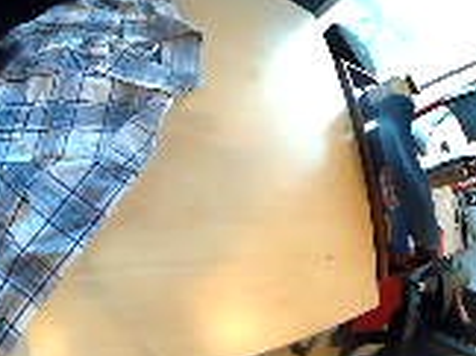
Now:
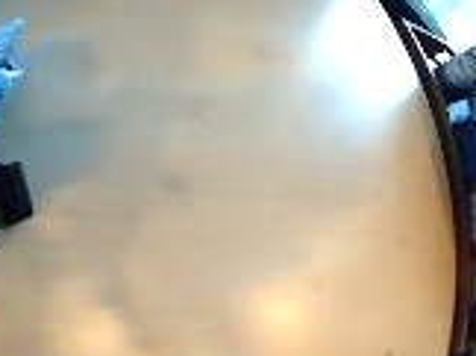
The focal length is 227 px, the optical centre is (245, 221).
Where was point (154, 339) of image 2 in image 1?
[179, 213]
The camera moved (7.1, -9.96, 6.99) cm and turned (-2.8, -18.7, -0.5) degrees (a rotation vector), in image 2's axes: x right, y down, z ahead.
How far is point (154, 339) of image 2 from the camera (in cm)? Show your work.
Same point in image 1: (179, 213)
Lens distortion: too large to triangulate
Depth: about 13.9 cm
